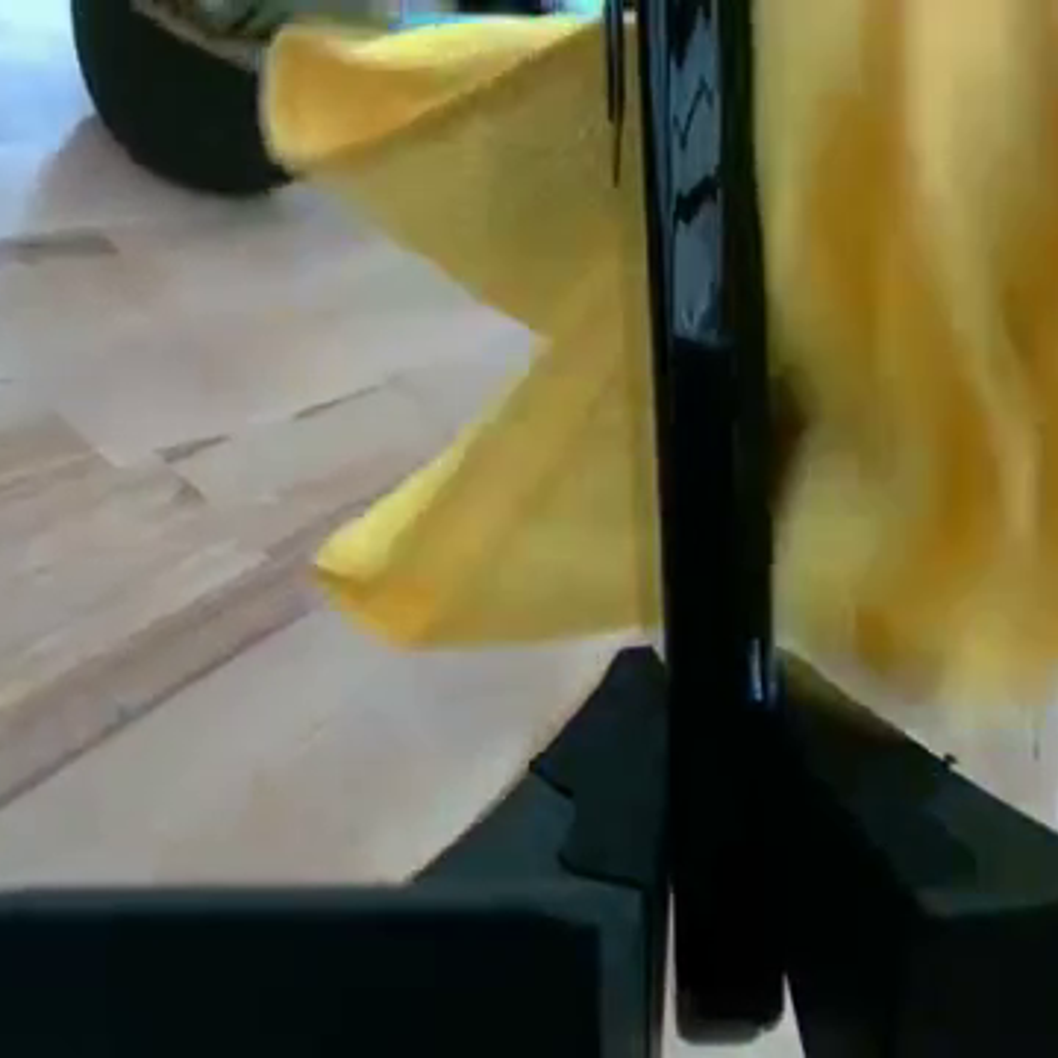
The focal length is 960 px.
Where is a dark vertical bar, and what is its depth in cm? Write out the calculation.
Position in the image: (718, 207)
Edges: (663, 521), (772, 517)
Apparent size = sqrt((772 - 663)^2 + (521 - 517)^2) = 109 px
Real size: about 1.0 cm
Distance from the camera = focal length * real size / apparent size = 960 * 1.0 / 109 = 8.8 cm
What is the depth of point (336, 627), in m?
0.275
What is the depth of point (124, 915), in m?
0.036
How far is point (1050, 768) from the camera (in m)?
0.463
